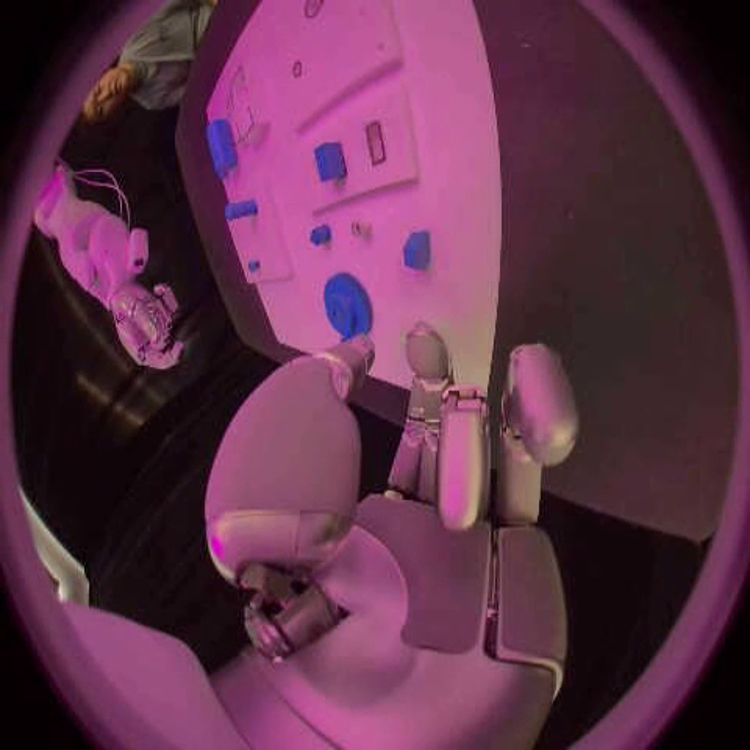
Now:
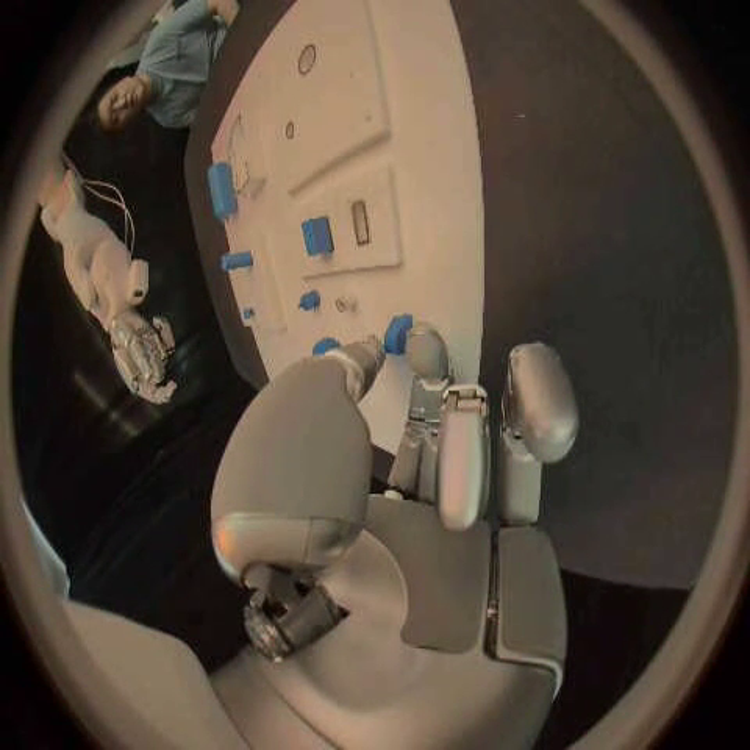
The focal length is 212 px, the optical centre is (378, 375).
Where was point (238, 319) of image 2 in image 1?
[241, 277]
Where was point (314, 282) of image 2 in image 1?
[326, 213]
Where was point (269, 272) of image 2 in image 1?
[275, 216]
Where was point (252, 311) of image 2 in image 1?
[256, 263]
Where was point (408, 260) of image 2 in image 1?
[424, 176]
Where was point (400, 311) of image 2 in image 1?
[417, 228]
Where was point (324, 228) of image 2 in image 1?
[337, 154]
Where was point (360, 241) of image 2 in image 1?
[375, 160]
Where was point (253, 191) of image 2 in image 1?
[256, 139]
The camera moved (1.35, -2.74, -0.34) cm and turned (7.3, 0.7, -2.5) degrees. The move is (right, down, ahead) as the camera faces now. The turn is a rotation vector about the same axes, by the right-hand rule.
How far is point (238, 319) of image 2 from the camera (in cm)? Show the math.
In image 1: (241, 277)
Lens distortion: too large to triangulate
Depth: about 37.1 cm
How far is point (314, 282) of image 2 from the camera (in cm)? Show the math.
In image 1: (326, 213)
Lens distortion: too large to triangulate
Depth: about 18.7 cm
